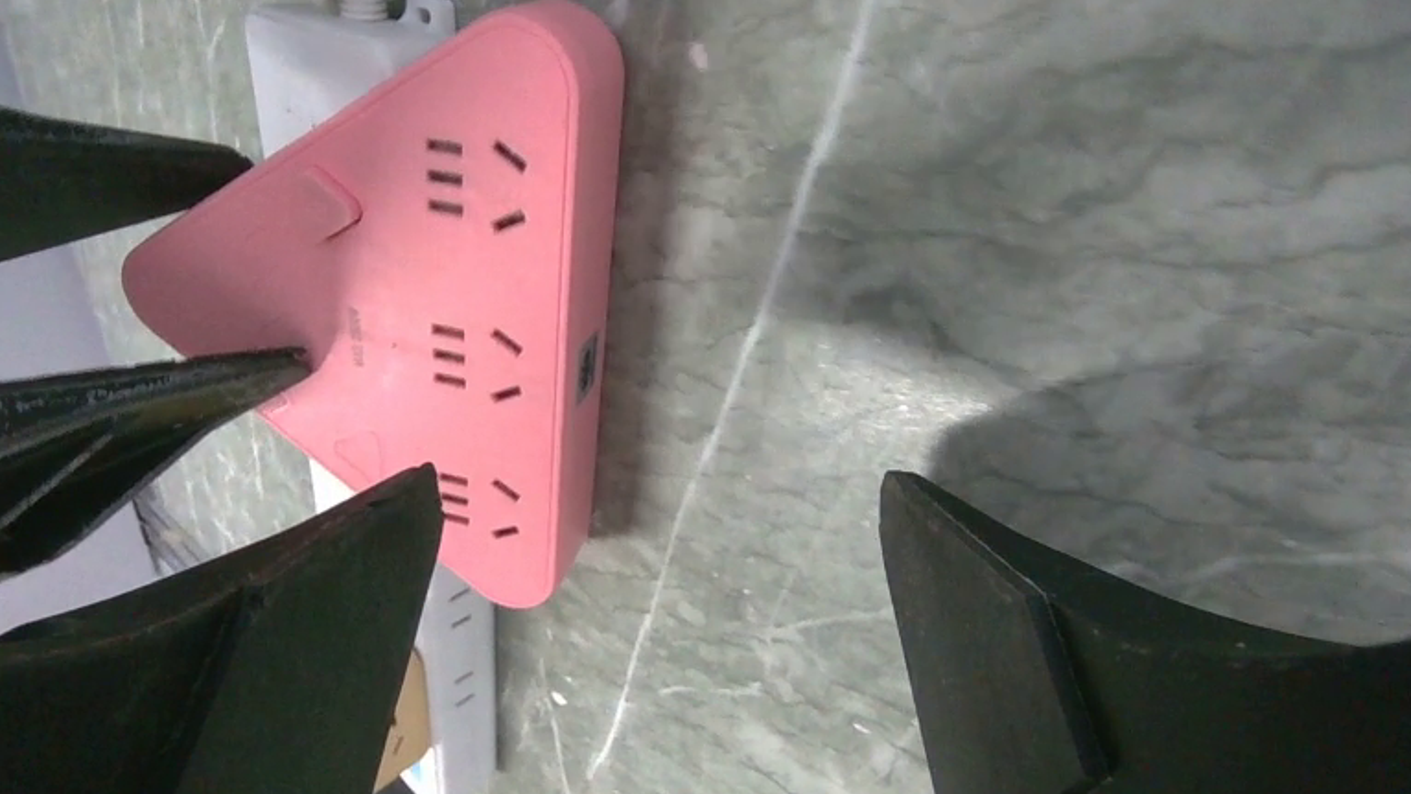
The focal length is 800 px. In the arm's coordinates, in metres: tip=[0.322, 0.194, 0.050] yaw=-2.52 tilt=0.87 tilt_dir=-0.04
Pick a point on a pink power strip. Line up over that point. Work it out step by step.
Pink power strip: pixel (404, 251)
Going straight down, the gripper lands at: (788, 424)
Offset right in the picture ≈ -0.070 m
Offset up in the picture ≈ 0.035 m
Picture right, in the arm's axes = (cos(yaw), sin(yaw)) = (cos(-2.52), sin(-2.52)) = (-0.813, -0.582)
Picture up, in the arm's axes = (-sin(yaw), cos(yaw)) = (0.582, -0.813)
Move = offset right × picture right + offset up × picture up = -0.070 × (-0.813, -0.582) + 0.035 × (0.582, -0.813) = (0.077, 0.012) m
Goal = tip + move = (0.322, 0.194) + (0.077, 0.012) = (0.399, 0.206) m
Length of the move = √(0.077² + 0.012²) = 0.078 m
Already lined up (within 0.02 m)? 0.078 ≥ 0.02, so no
